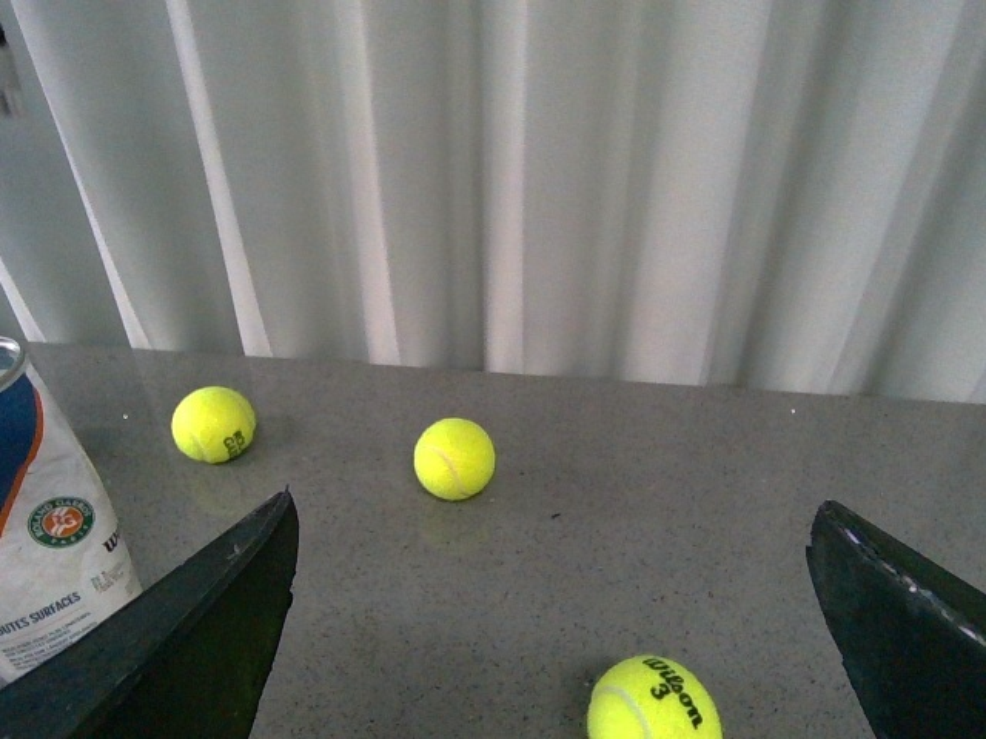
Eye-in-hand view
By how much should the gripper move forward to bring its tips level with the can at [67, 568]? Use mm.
136 millimetres

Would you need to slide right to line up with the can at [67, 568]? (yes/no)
no

